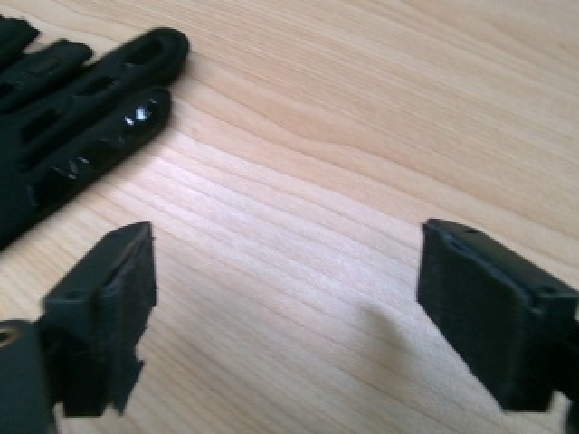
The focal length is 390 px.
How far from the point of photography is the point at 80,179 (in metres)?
0.127

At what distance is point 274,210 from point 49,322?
0.085 metres

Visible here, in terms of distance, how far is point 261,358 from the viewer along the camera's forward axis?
0.360 feet

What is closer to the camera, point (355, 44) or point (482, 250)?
point (482, 250)

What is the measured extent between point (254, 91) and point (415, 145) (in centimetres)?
6.8

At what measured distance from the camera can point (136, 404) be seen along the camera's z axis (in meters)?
0.100

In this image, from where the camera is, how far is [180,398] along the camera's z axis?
10.2cm

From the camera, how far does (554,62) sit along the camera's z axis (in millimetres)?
189

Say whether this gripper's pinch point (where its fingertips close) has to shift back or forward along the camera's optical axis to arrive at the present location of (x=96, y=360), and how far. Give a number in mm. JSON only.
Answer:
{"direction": "back", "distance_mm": 52}

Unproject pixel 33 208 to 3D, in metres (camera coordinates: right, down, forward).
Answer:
(-0.083, -0.003, 0.120)

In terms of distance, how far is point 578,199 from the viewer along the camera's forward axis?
5.85 inches

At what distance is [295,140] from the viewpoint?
6.00 inches

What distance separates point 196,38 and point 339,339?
14.7cm

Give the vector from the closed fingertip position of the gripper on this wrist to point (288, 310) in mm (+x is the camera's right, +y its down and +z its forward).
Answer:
(1, 19, 5)

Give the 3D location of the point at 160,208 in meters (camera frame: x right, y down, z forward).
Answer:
(-0.045, -0.003, 0.131)

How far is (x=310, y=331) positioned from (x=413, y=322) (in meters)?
0.031

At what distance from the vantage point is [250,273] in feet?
0.401

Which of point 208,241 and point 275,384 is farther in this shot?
point 208,241

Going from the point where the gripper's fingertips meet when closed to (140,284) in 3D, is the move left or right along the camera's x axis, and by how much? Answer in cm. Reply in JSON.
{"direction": "left", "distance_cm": 3.0}

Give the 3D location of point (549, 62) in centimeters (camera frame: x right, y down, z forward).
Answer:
(11.7, -7.0, 18.9)

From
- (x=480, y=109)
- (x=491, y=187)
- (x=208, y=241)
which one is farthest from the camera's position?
(x=480, y=109)

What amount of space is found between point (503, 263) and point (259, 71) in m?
0.131

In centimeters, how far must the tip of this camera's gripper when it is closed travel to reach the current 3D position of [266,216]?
2.4

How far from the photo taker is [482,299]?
0.250 feet

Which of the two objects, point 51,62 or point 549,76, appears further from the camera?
point 549,76

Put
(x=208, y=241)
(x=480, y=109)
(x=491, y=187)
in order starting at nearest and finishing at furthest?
(x=208, y=241) → (x=491, y=187) → (x=480, y=109)

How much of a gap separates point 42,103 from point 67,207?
42 millimetres
